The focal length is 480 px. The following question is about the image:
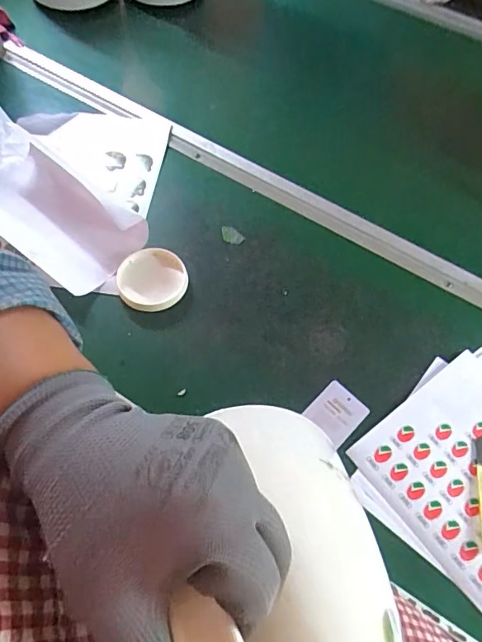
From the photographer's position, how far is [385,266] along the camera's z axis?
22.74 inches

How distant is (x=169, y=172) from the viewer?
63.7 cm

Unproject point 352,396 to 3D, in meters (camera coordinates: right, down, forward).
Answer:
(0.120, 0.081, 0.510)

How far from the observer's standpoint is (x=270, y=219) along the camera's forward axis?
0.607 meters

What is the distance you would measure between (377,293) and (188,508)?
440mm

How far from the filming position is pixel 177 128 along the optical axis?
2.109 feet

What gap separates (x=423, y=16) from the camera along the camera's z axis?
78.5cm

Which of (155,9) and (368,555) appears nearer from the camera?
(368,555)

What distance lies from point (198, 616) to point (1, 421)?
0.382 ft

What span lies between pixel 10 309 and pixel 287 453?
18.3cm

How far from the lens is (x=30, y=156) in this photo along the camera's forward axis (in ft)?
1.961

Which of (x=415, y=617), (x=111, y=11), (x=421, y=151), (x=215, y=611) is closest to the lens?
(x=215, y=611)

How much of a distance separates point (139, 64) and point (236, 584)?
2.544 ft

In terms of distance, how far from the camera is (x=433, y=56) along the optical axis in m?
0.796

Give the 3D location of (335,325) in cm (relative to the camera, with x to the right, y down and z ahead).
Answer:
(10.8, 0.5, 54.8)

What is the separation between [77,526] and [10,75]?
711 mm

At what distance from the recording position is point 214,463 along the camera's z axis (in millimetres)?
187

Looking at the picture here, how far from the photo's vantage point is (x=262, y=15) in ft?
2.387

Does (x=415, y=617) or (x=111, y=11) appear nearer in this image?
(x=415, y=617)

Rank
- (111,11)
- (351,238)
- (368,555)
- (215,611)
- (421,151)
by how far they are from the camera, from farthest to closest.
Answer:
(421,151) → (111,11) → (351,238) → (368,555) → (215,611)

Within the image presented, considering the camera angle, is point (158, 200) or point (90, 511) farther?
point (158, 200)

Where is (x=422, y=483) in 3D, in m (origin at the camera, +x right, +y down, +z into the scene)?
(0.178, 0.158, 0.467)

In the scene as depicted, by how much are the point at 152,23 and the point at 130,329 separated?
503mm
